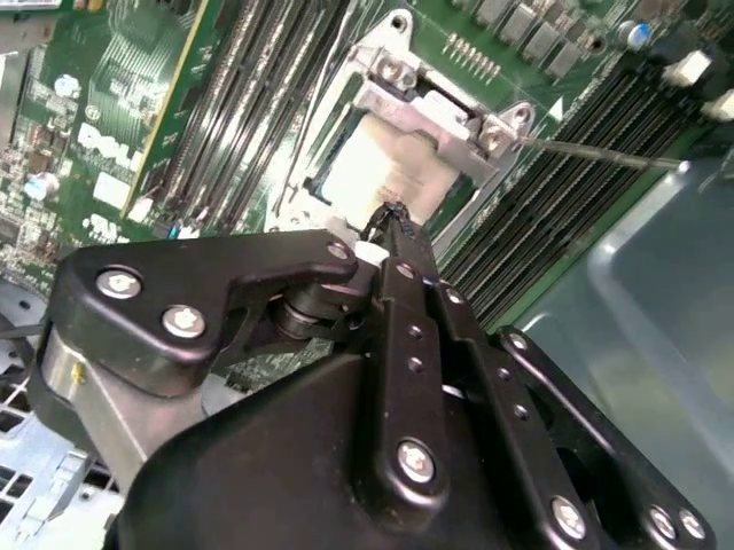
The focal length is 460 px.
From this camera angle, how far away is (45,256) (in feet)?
0.68

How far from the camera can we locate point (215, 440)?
6.0cm

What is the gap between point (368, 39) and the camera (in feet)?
0.52

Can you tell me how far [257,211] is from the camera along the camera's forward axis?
193 millimetres

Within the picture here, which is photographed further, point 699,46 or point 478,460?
point 699,46

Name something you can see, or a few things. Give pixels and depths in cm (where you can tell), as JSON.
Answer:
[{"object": "cpu", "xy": [379, 173], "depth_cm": 17.6}, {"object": "thin socket lever", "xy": [596, 151]}]

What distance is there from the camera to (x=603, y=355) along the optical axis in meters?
0.17

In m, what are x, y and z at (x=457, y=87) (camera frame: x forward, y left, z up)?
(0.162, -0.033, 0.066)

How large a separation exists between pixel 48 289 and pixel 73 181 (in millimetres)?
64

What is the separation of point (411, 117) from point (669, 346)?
11.7 centimetres

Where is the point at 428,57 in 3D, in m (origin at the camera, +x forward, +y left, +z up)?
(0.161, -0.022, 0.076)

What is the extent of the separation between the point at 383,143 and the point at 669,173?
11.6cm

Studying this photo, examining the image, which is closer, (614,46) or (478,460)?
(478,460)

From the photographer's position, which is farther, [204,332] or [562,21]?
[562,21]

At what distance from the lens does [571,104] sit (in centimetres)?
16.7

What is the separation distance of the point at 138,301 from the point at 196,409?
0.063 feet

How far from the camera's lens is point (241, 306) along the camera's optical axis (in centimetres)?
9.3

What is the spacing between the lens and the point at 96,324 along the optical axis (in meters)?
0.07
